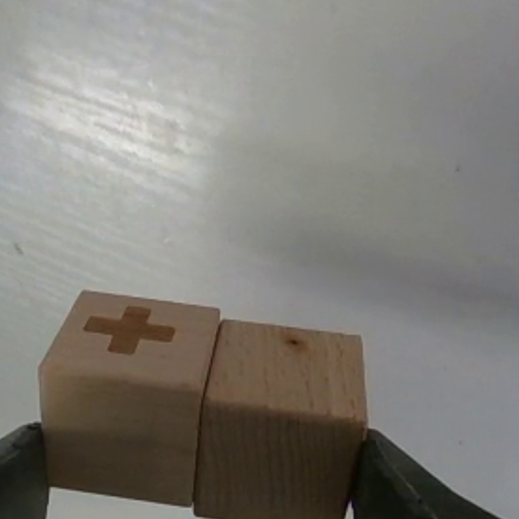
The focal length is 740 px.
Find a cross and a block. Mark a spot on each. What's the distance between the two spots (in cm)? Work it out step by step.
Cross: pixel (128, 330), depth: about 14.2 cm
Block: pixel (283, 405), depth: about 13.1 cm
Offset across the image: about 3.2 cm
Depth offset = 14.2 - 13.1 = 1.1 cm
Straight-line distance = sqrt(offset across the image^2 + depth offset^2) = sqrt(3.2^2 + 1.1^2) = 3.4 cm
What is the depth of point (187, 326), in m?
0.146
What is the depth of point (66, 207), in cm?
22.3
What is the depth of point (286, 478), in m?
0.138
